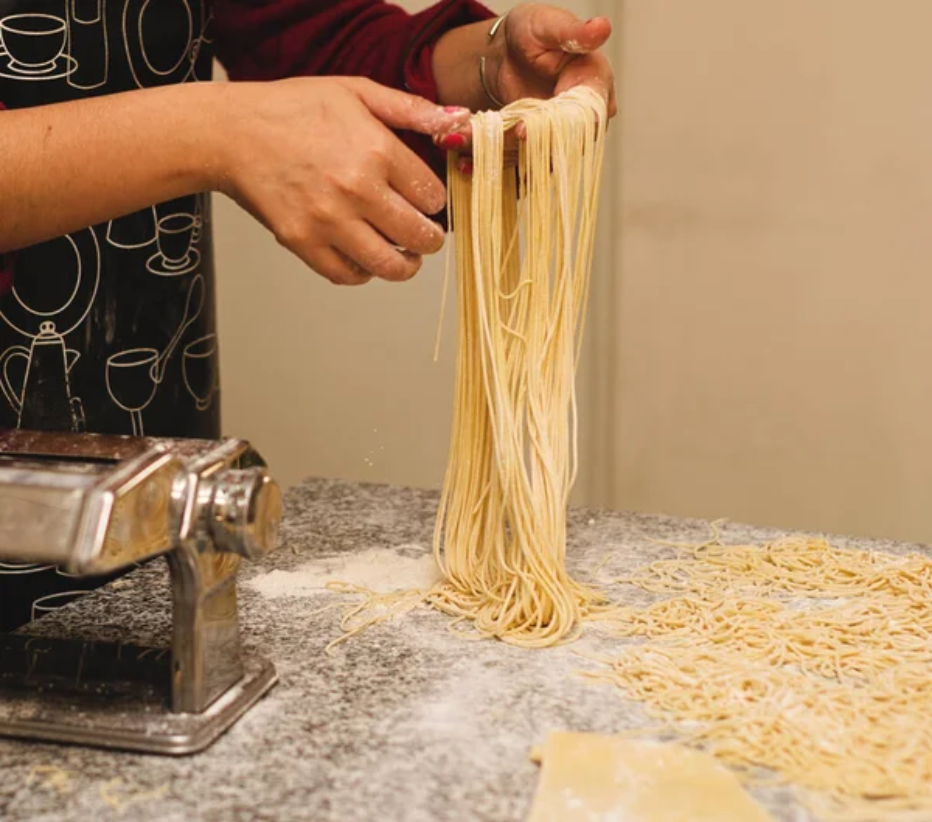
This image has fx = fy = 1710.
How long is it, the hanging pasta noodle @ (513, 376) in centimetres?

28.0

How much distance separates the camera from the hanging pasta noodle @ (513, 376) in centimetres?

90.0

